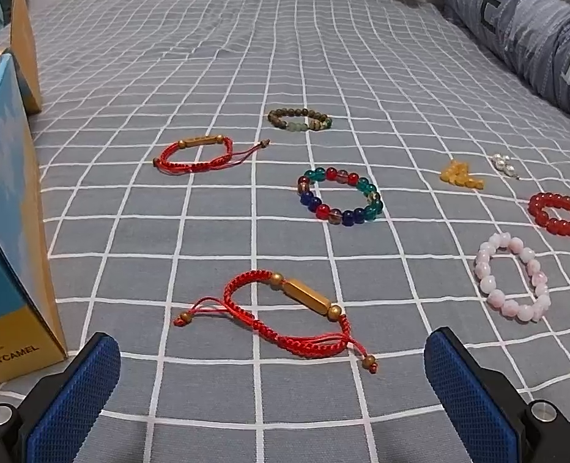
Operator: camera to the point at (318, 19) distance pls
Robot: It's roughly 83.4 cm from the lens.
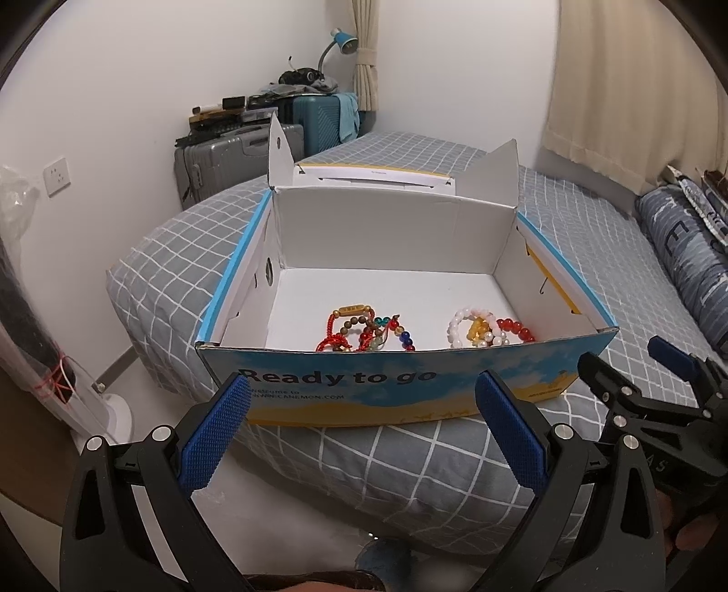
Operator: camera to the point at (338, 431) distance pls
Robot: It's roughly 23.3 cm from the lens.
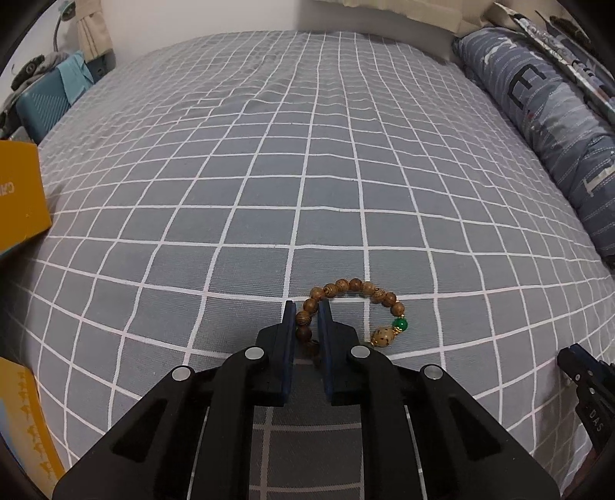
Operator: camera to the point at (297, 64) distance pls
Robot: It's roughly 42.1 cm from the lens.
